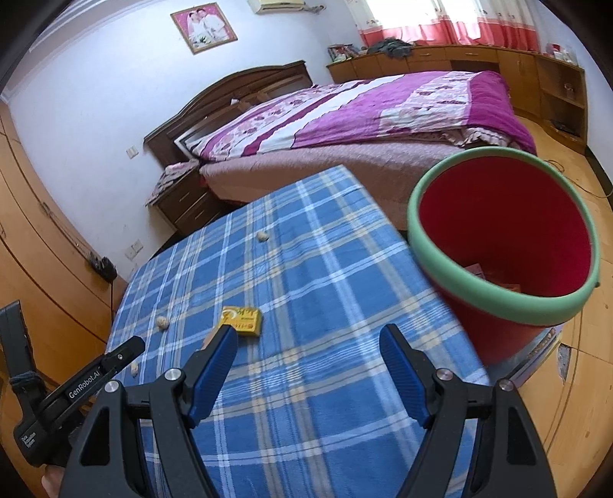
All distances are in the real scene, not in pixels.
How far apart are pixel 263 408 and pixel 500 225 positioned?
40.5 cm

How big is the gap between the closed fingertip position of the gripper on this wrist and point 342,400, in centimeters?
7.3

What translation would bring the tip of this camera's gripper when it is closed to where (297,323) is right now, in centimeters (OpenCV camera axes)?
(-1.1, 1.8, 9.0)

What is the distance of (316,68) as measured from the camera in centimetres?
232.9

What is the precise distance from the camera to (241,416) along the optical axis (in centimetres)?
17.1

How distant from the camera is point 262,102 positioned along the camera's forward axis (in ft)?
6.313

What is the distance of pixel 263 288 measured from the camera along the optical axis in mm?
271

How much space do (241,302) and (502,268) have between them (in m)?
0.436

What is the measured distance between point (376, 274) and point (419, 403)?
0.540 ft

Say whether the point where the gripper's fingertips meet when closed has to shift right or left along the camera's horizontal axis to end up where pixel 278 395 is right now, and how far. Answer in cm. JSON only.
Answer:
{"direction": "left", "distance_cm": 2.6}

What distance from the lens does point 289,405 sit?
0.167 metres

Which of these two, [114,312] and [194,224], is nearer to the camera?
[114,312]

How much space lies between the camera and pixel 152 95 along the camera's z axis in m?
1.266

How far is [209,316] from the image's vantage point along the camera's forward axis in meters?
0.276

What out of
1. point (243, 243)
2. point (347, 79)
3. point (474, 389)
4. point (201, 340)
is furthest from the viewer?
point (347, 79)

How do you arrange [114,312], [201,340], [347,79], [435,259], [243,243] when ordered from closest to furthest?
[435,259]
[201,340]
[243,243]
[114,312]
[347,79]

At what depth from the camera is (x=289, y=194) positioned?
0.405m

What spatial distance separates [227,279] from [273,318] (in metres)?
0.112

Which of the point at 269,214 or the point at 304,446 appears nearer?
the point at 304,446

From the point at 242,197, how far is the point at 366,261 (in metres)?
1.323

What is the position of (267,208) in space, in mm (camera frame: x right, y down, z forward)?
(-71, -102, 404)

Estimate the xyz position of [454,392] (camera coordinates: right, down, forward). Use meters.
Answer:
(0.049, 0.043, 0.059)

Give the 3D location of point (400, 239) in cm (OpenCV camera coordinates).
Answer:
(10.0, -2.9, 23.9)

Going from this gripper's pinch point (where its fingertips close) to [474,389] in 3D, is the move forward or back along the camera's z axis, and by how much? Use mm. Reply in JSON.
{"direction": "back", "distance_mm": 66}

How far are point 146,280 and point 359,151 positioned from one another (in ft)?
2.314

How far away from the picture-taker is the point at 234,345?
4.22 inches

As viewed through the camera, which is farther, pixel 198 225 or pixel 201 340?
pixel 198 225
